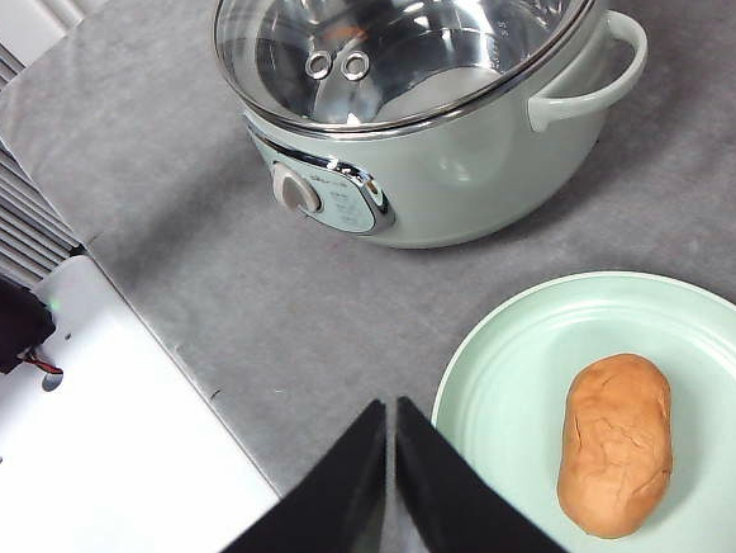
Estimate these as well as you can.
how far between the green plate at (x=517, y=384) and the potato at (x=617, y=444)
(A) 8.2 centimeters
(B) 26.0 centimeters
(C) 17.7 centimeters
(D) 12.1 centimeters
Answer:
(A)
how far between the worktop at (x=164, y=169) and point (x=90, y=278)
(A) 6.9 centimeters
(B) 12.2 centimeters
(C) 21.5 centimeters
(D) 3.9 centimeters
Answer:
(B)
how far between point (x=359, y=242) and point (x=408, y=14)
(A) 18.3 centimeters
(B) 38.5 centimeters
(C) 26.5 centimeters
Answer:
(A)
how far between point (x=351, y=387) and point (x=9, y=74)
(A) 78.2 centimeters
(B) 43.4 centimeters
(C) 141.0 centimeters
Answer:
(C)
how far between point (x=212, y=209) and point (x=670, y=237)
(A) 118.9 centimeters
(B) 36.5 centimeters
(C) 65.8 centimeters
(D) 214.8 centimeters
Answer:
(B)
Camera-wise, point (x=670, y=237) or the potato at (x=617, y=444), which is closer?
(A) point (x=670, y=237)
(B) the potato at (x=617, y=444)
Answer:
(B)
Guess how far the worktop at (x=164, y=169) is from the lens.
(A) 228.8 centimeters
(B) 463.8 centimeters
(C) 55.7 centimeters
(D) 112.9 centimeters
Answer:
(C)
Please tell me the depth of the green plate at (x=517, y=384) as seen from the camera.
(A) 52.7 centimeters
(B) 34.5 centimeters
Answer:
(B)
